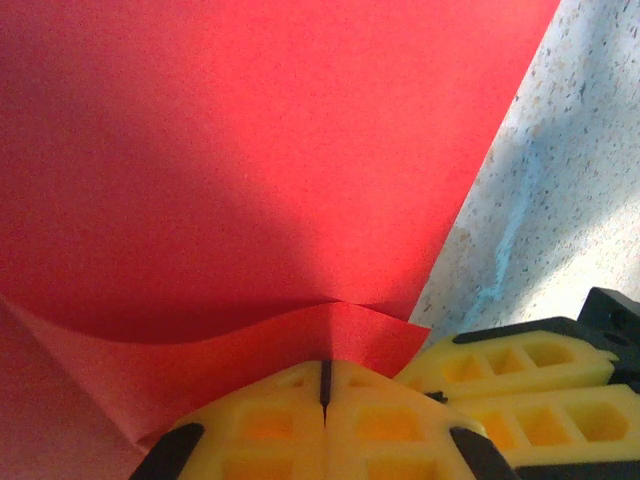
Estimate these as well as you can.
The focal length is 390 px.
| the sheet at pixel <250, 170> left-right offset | 1.2 cm left |
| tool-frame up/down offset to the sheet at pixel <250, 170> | 5.5 cm up |
